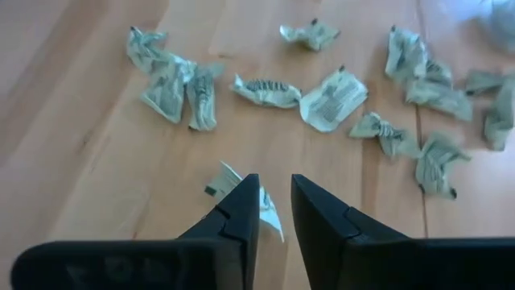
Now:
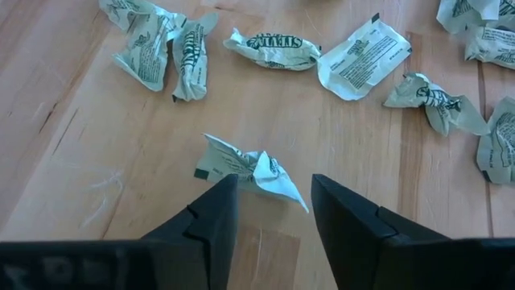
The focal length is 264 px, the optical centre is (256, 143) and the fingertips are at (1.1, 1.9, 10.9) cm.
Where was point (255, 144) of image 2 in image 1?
[252, 167]
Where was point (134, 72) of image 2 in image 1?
[158, 107]
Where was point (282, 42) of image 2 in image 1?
[272, 87]
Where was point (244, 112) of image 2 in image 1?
[244, 140]
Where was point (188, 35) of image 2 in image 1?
[200, 79]
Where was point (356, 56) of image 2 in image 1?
[328, 98]
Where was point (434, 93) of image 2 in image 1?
[384, 127]
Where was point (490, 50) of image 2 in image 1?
[422, 96]
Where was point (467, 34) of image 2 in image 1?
[407, 84]
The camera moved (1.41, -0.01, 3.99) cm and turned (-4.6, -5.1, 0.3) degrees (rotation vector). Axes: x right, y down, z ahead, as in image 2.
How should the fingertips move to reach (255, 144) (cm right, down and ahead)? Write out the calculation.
Match in image 1: (252, 167)
Lens distortion: small
Corrected for the turn = (252, 167) rotated by (4.6, 5.1, -0.3) degrees = (276, 146)
Shift in x = 276 - 255 = 21 px
Pixels from centre = 276 - 256 = 20 px
Depth = (focal length · move right - pixels from centre · move ahead) / shift = (264 · 1.41 - 20 · 3.99) / 21 = (372.24 - 79.8) / 21 = 292.44 / 21 = 13.9 cm
Right of the camera = (x - centre x) · depth / focal length = (255 - 256) · 13.9 / 264 = -0.1 cm
Down from the camera = (y - centre y) · depth / focal length = (144 - 143) · 13.9 / 264 = 0.1 cm
Offset = (right, down, depth) - fingertips = (-0.1, 0.1, 13.9) - (1.1, 1.9, 10.9) = (-1.2, -1.8, 3.0) cm
Is that point where the fingertips would close? no
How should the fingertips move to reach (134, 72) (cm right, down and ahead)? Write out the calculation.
Match in image 1: (158, 107)
Lens distortion: small
Corrected for the turn = (158, 107) rotated by (4.6, 5.1, -0.3) degrees = (183, 87)
Shift in x = 183 - 134 = 49 px
Pixels from centre = 183 - 256 = -73 px
Depth = (focal length · move right - pixels from centre · move ahead) / shift = (264 · 1.41 - (-73) · 3.99) / 49 = (372.24 - (-291.27)) / 49 = 663.51 / 49 = 13.5 cm
Right of the camera = (x - centre x) · depth / focal length = (134 - 256) · 13.5 / 264 = -6.2 cm
Down from the camera = (y - centre y) · depth / focal length = (72 - 143) · 13.5 / 264 = -3.6 cm
Offset = (right, down, depth) - fingertips = (-6.2, -3.6, 13.5) - (1.1, 1.9, 10.9) = (-7.3, -5.5, 2.6) cm
Is that point where the fingertips would close? no
